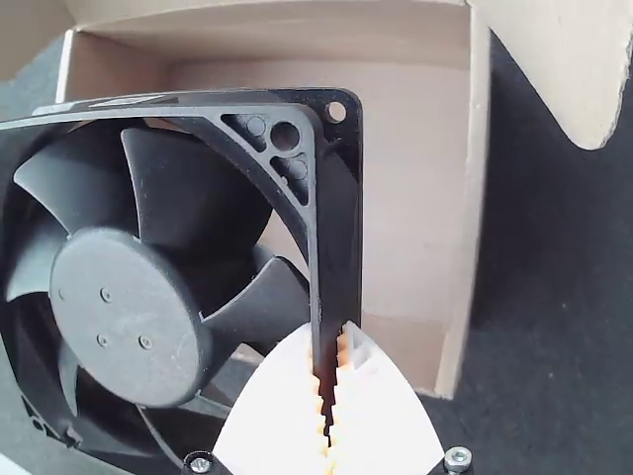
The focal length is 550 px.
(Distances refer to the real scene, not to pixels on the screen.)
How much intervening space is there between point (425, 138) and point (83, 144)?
0.158 metres

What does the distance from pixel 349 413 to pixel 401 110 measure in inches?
6.72

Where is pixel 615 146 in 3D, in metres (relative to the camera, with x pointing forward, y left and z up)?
(0.219, -0.138, 0.048)

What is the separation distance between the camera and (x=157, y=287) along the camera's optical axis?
0.449ft

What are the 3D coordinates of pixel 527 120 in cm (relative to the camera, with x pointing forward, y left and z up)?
(23.2, -9.5, 6.0)

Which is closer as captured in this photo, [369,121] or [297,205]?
[297,205]

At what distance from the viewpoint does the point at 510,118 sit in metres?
0.235

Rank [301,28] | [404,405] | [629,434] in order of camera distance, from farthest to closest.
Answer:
[629,434] > [301,28] > [404,405]

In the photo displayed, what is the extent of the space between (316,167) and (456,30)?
103mm

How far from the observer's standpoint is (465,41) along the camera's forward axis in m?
0.194

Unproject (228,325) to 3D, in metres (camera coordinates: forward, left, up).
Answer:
(0.144, 0.026, -0.020)

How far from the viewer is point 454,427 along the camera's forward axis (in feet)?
0.841

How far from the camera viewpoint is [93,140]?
5.57 inches

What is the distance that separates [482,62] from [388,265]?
12.5cm

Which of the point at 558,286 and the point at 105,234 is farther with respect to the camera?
the point at 558,286

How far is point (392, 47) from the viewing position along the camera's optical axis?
22.1 cm

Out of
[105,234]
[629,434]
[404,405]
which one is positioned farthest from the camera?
[629,434]

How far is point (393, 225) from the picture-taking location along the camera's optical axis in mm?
255

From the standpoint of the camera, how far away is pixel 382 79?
0.249 metres

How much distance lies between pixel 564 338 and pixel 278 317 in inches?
6.23

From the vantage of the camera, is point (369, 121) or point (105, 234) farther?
point (369, 121)

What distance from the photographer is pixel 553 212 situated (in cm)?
23.3
